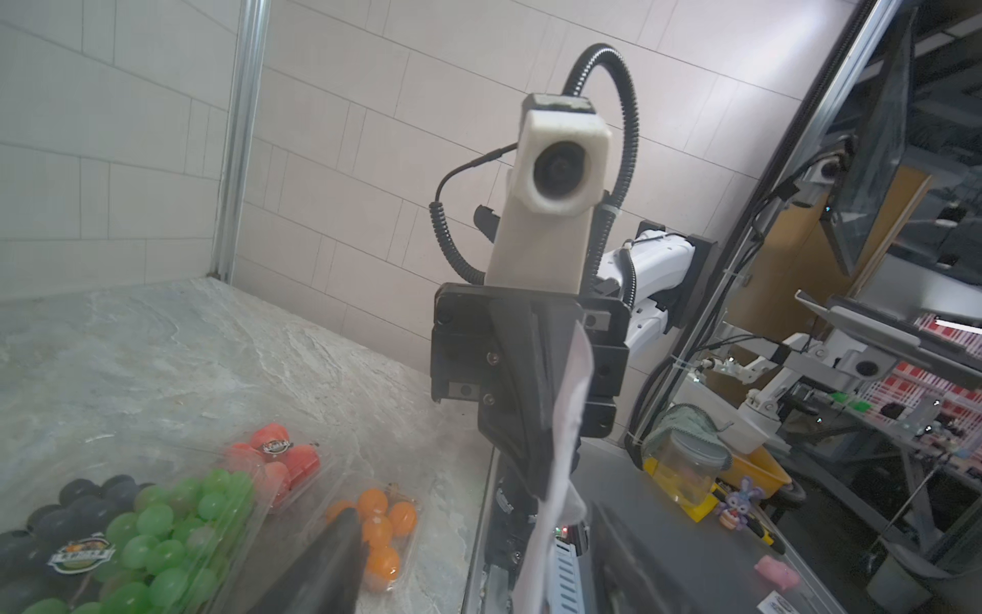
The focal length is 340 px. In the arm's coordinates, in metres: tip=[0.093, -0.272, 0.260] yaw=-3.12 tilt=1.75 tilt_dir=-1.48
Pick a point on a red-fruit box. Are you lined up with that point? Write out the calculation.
Red-fruit box: at (275, 452)
Spot straight below the gripper: below the picture
Error right in the picture ~ -0.151 m
Error up in the picture ~ 0.231 m
Picture right, in the arm's axes = (cos(yaw), sin(yaw)) = (cos(-3.12), sin(-3.12)) = (-1.000, -0.022)
Picture up, in the arm's axes = (-sin(yaw), cos(yaw)) = (0.022, -1.000)
Move = error right * picture right + error up * picture up = -0.151 * (-1.000, -0.022) + 0.231 * (0.022, -1.000) = (0.156, -0.228) m
Target = tip + move = (0.093, -0.272) + (0.156, -0.228) = (0.249, -0.500) m
Distance to move = sqrt(0.156**2 + (-0.228)**2) = 0.276 m
Lined up (within 0.02 m)? 0.276 >= 0.02, so no
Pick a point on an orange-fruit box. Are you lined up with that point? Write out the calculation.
Orange-fruit box: at (379, 531)
Spot straight below the gripper: below the picture
Error right in the picture ~ -0.024 m
Error up in the picture ~ 0.188 m
Picture right, in the arm's axes = (cos(yaw), sin(yaw)) = (cos(-3.12), sin(-3.12)) = (-1.000, -0.022)
Picture up, in the arm's axes = (-sin(yaw), cos(yaw)) = (0.022, -1.000)
Move = error right * picture right + error up * picture up = -0.024 * (-1.000, -0.022) + 0.188 * (0.022, -1.000) = (0.028, -0.187) m
Target = tip + move = (0.093, -0.272) + (0.028, -0.187) = (0.121, -0.459) m
Distance to move = sqrt(0.028**2 + (-0.187)**2) = 0.189 m
Lined up (within 0.02 m)? 0.189 >= 0.02, so no
